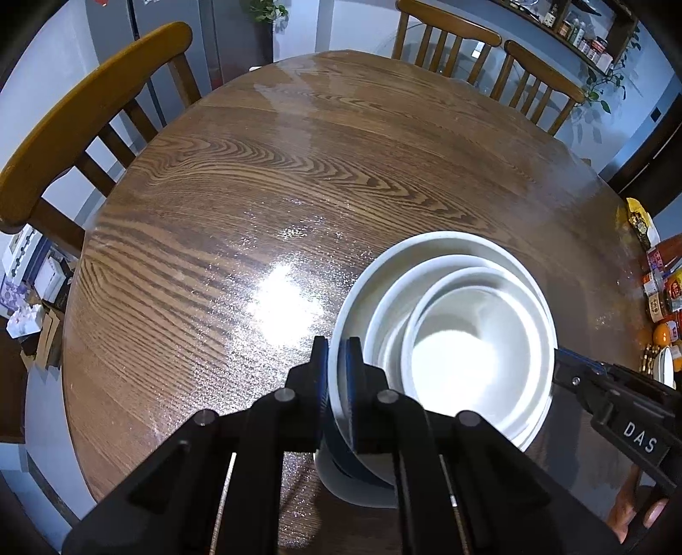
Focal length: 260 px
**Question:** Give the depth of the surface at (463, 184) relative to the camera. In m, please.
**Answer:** 0.263 m.

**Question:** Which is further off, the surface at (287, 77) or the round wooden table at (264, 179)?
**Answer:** The surface at (287, 77).

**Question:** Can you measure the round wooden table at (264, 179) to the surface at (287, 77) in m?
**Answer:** 0.250 m.

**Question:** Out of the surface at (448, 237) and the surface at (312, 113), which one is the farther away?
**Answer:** The surface at (312, 113).

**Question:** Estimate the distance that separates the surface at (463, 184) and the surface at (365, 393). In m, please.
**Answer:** 0.268 m.

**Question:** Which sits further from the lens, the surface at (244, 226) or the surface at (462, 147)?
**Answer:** The surface at (462, 147).

